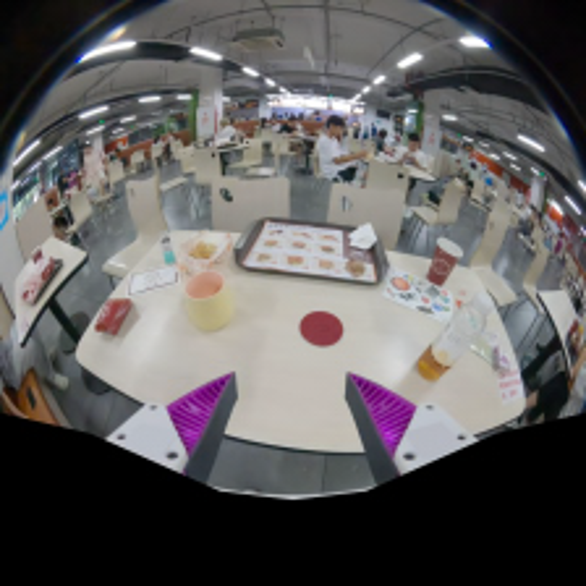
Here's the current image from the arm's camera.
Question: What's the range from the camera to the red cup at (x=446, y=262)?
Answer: 53.2 centimeters

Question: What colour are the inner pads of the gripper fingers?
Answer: Purple

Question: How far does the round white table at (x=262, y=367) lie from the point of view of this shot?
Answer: 39.5 centimeters

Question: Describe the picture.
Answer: A two-fingered gripper faces a pale table with a tray, cups and food items in a large, busy dining hall with many chairs and some people seated in the background.

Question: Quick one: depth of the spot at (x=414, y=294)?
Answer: 55.5 centimeters

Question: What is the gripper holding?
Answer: Nothing

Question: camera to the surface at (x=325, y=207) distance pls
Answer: 286.5 centimeters

